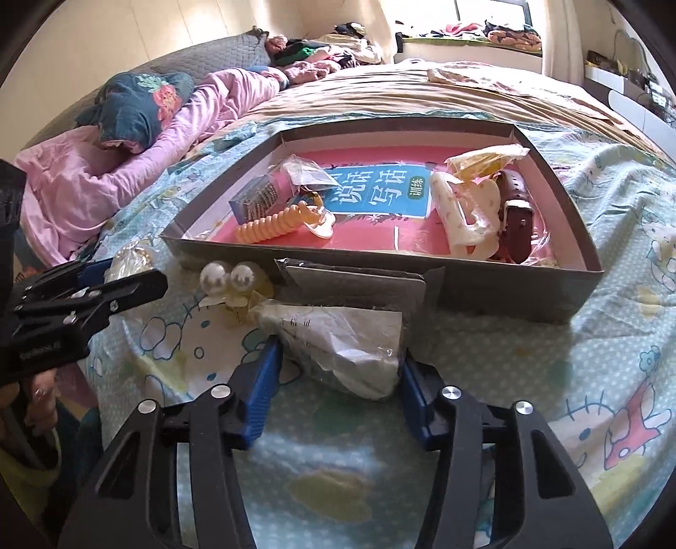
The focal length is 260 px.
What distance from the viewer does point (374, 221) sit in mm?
184

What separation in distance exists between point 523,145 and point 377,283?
0.747 feet

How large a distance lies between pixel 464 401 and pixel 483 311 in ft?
0.21

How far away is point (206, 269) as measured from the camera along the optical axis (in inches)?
5.80

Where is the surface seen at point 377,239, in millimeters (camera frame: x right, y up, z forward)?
(28, 26, 171)

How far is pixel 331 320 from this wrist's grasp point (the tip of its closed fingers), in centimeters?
3.1

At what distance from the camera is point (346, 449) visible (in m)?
0.09

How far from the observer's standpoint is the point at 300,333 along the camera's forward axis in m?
0.11

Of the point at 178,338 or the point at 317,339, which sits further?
the point at 178,338

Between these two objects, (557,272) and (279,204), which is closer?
(557,272)

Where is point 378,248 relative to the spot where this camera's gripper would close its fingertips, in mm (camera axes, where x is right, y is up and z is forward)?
(26, 56, 37)

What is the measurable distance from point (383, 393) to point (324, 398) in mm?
31

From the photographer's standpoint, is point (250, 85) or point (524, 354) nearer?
point (524, 354)

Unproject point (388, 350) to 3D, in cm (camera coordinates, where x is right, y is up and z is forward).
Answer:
(2.0, -2.8, 9.6)

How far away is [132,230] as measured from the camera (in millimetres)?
328

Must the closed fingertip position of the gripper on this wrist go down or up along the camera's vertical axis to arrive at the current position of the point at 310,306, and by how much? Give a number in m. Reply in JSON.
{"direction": "up", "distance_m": 0.024}

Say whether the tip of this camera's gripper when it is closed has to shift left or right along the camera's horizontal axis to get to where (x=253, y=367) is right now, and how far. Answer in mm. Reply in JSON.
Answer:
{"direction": "left", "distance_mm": 32}

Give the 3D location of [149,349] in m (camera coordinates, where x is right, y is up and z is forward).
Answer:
(-0.140, -0.054, 0.152)

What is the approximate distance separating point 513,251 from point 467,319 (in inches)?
1.68

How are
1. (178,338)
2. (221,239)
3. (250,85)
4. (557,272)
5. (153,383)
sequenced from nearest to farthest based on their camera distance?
(557,272) < (153,383) < (178,338) < (221,239) < (250,85)

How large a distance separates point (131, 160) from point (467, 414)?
73.6 cm

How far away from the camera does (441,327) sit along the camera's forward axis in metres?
0.12

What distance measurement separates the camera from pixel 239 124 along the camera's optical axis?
0.71 meters

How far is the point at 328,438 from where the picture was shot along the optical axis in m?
0.10

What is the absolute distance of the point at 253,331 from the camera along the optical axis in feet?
0.48

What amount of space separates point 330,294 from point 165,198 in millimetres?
420

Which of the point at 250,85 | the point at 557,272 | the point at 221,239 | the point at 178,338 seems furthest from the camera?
the point at 250,85
